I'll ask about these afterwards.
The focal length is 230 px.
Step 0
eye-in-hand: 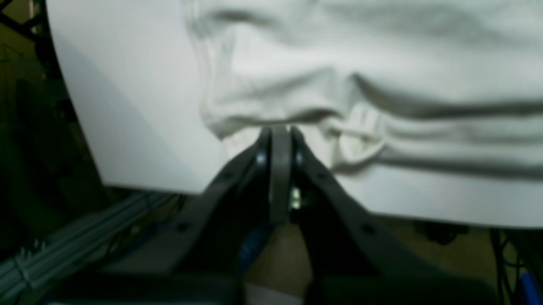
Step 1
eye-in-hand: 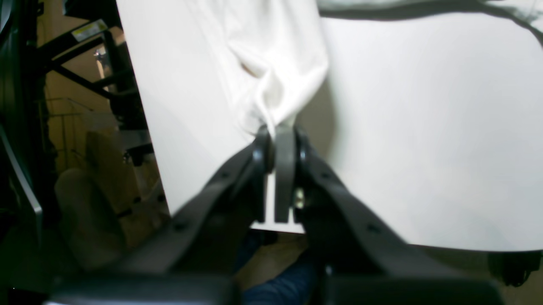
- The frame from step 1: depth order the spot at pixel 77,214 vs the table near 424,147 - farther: the spot at pixel 77,214
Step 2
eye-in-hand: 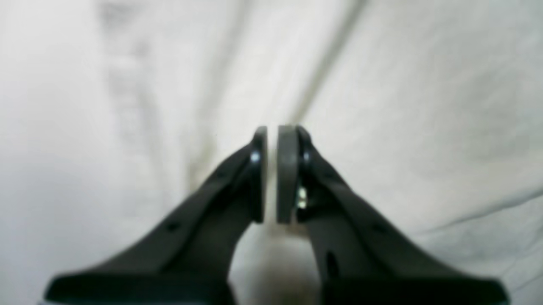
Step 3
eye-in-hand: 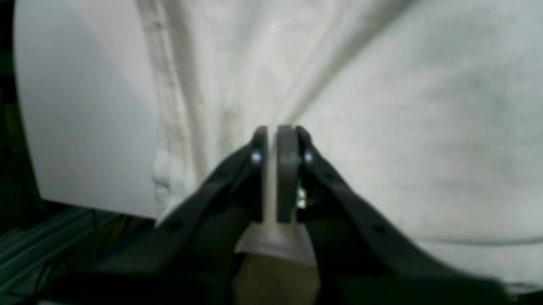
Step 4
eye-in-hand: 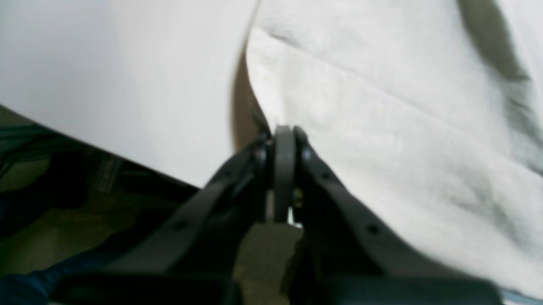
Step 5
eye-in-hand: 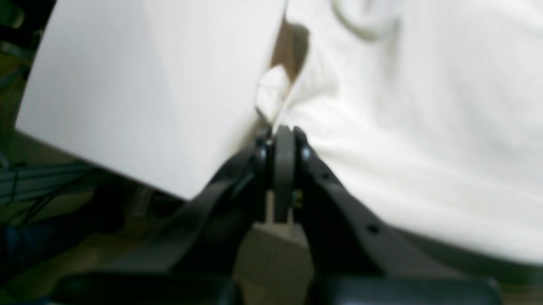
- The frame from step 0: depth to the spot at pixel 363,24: 14.6 cm
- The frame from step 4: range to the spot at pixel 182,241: 5.8 cm
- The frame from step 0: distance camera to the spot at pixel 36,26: 76.3 cm
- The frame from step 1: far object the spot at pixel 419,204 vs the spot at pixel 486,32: the spot at pixel 419,204
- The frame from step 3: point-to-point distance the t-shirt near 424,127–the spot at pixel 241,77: 10.8 cm
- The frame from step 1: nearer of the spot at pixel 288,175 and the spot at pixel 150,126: the spot at pixel 288,175
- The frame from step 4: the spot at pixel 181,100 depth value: 11.6 cm
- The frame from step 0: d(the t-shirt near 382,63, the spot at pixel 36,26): 114.3 cm
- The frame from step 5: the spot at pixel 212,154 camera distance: 18.1 cm
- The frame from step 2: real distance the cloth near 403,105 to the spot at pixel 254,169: 11.3 cm
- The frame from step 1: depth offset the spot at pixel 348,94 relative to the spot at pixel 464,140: 3.3 cm
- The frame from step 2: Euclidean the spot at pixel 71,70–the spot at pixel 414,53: 23.8 cm
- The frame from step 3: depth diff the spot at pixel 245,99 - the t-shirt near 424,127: 2.2 cm
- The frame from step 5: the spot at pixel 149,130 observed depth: 18.5 cm
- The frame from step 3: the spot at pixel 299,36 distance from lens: 12.8 cm
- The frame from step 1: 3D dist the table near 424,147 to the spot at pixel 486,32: 8.0 cm
